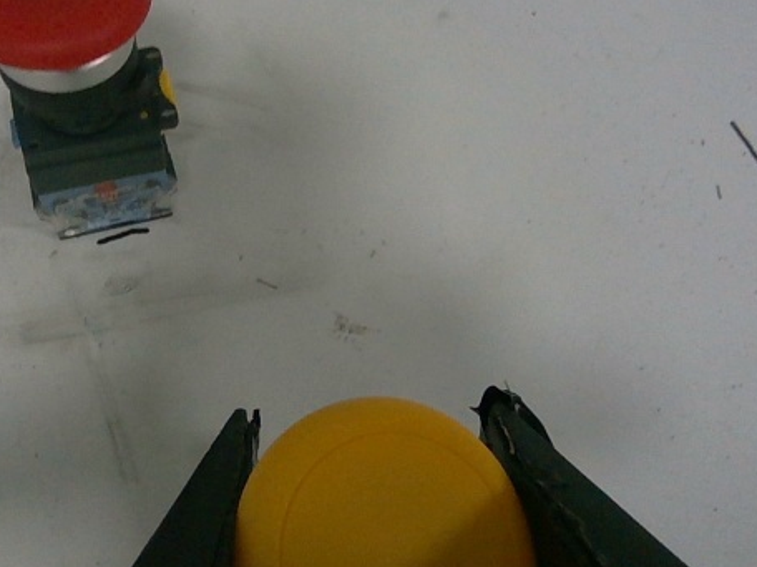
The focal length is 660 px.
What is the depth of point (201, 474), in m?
0.084
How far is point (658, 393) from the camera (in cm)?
18.3
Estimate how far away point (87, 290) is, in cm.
18.1
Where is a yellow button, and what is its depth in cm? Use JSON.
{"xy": [384, 549], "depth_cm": 7.1}
